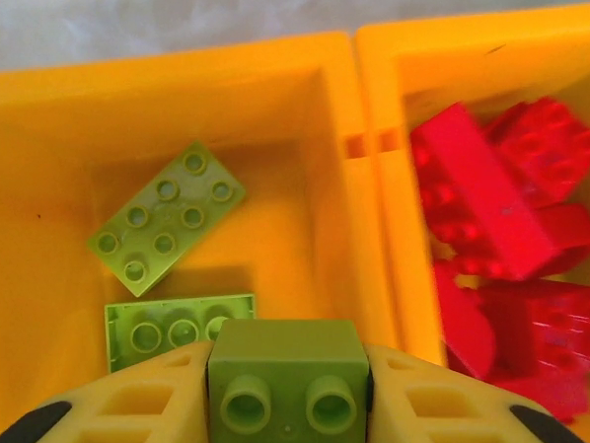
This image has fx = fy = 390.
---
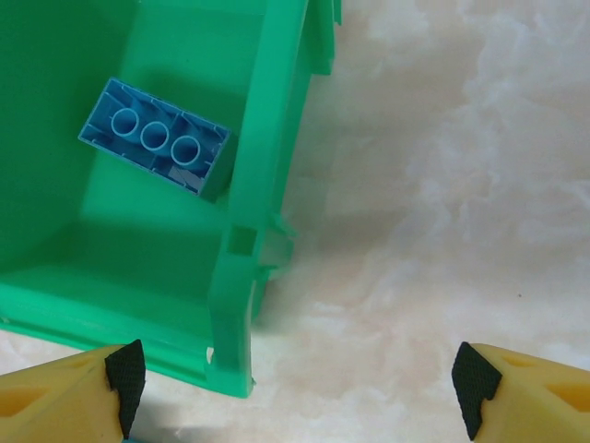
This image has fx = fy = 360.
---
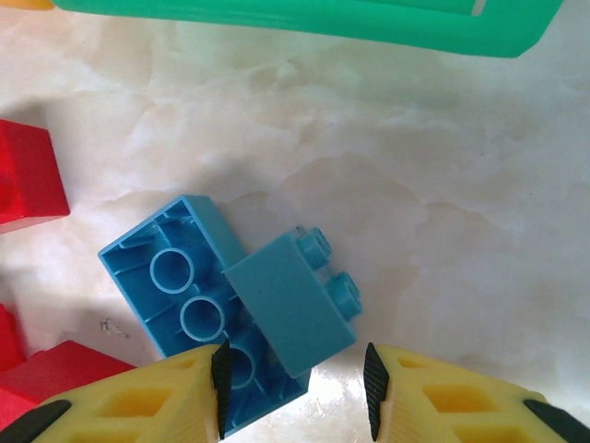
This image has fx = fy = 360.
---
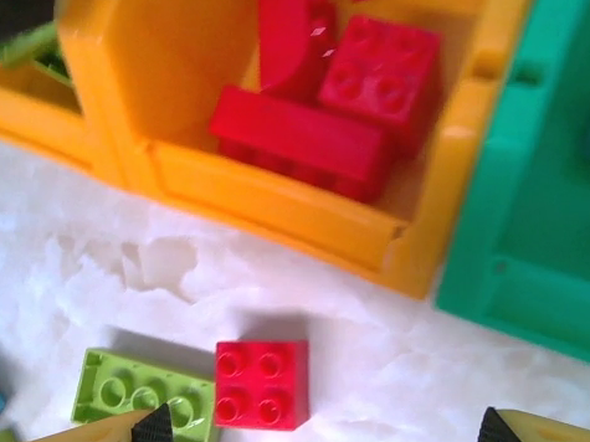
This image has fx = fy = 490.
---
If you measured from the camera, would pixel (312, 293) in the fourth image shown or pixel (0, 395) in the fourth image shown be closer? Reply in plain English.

Comparing how far pixel (312, 293) in the fourth image shown and pixel (0, 395) in the fourth image shown are from the camera, the nearer is pixel (312, 293) in the fourth image shown.

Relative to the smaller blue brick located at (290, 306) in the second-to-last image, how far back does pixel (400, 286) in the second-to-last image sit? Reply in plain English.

The extra depth of pixel (400, 286) in the second-to-last image over the smaller blue brick located at (290, 306) in the second-to-last image is 2.6 centimetres.

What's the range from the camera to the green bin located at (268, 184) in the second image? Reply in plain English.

Along the camera's viewing axis, the green bin located at (268, 184) in the second image is 9.8 centimetres out.

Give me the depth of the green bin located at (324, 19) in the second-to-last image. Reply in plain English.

The distance from the camera to the green bin located at (324, 19) in the second-to-last image is 8.3 centimetres.

